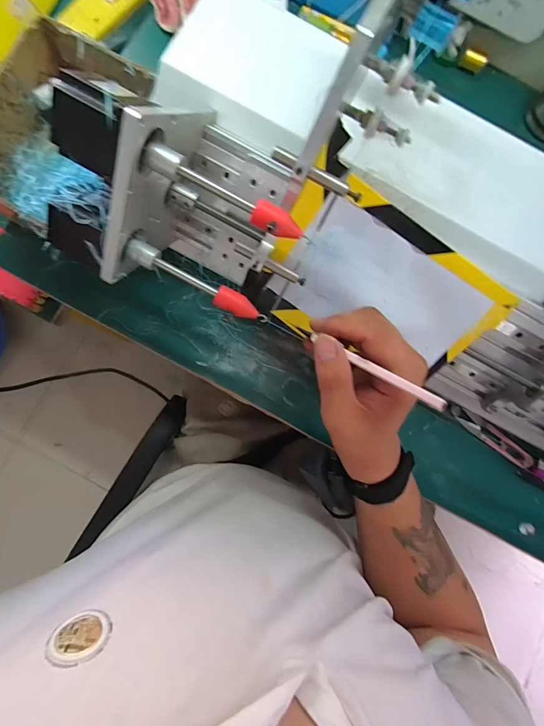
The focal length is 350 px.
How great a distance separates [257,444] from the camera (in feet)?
1.853

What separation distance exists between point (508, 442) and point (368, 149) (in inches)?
15.44

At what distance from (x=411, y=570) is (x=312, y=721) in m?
0.201

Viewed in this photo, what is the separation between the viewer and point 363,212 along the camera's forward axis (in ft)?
1.018

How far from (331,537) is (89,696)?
0.267m

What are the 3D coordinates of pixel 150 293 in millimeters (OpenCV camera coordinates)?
(-151, -87, 419)

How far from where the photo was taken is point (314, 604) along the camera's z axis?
28.7 centimetres

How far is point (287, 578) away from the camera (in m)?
0.304

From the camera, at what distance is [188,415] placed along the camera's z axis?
53.9 cm

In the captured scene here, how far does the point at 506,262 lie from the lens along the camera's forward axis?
361 mm

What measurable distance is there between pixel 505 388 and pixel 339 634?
0.298 metres

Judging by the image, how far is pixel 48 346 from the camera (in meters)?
1.017

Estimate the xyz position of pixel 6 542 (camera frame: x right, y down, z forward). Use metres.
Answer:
(-0.885, 0.592, 1.146)

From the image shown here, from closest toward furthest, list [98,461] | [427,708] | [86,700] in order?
[86,700], [427,708], [98,461]

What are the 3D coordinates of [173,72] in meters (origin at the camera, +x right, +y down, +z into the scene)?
(-0.092, -0.272, 0.308)

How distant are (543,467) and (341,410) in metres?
0.364

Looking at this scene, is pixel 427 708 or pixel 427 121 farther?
pixel 427 121

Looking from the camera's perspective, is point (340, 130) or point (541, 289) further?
point (541, 289)

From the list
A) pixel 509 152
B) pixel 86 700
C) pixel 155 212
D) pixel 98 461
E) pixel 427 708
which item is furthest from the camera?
pixel 98 461

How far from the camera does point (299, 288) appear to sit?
13.64 inches

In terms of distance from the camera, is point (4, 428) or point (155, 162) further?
point (4, 428)

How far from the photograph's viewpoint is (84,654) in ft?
0.650
